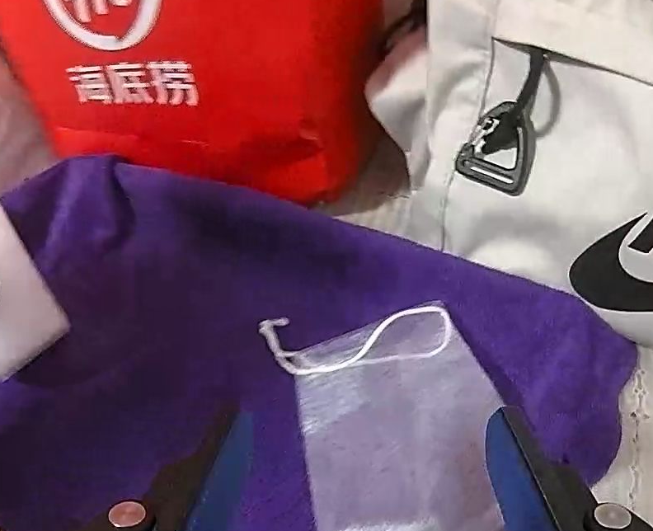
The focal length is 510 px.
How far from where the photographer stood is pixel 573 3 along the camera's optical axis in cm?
17.2

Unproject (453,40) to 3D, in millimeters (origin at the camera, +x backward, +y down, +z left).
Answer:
(-215, -105, -57)

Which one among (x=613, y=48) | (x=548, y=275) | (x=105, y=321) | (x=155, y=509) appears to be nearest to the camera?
(x=155, y=509)

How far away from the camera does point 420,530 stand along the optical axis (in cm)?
16.9

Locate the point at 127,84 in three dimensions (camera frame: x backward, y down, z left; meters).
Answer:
(-0.261, -0.103, 0.115)

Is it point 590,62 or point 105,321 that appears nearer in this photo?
point 590,62

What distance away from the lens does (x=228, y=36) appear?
0.220 metres

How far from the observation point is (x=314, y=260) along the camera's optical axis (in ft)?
0.841

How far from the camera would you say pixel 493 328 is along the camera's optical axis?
0.716 ft

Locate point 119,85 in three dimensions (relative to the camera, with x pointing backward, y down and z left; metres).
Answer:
(-0.263, -0.104, 0.120)

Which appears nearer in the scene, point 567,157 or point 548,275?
point 567,157

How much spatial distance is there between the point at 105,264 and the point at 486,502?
9.57 inches

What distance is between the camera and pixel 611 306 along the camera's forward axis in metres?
0.203

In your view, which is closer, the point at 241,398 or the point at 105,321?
the point at 241,398

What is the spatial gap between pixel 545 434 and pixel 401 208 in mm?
173

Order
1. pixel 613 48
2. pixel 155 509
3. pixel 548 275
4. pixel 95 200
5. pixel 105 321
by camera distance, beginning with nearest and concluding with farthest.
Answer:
1. pixel 155 509
2. pixel 613 48
3. pixel 548 275
4. pixel 105 321
5. pixel 95 200

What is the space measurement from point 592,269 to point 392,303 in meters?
0.095

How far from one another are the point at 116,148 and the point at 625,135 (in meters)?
0.289

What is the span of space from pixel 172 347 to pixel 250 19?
162 mm

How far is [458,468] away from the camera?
0.178m

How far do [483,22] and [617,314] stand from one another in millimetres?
146

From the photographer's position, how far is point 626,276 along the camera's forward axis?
19.3 centimetres

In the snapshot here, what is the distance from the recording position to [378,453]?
196mm
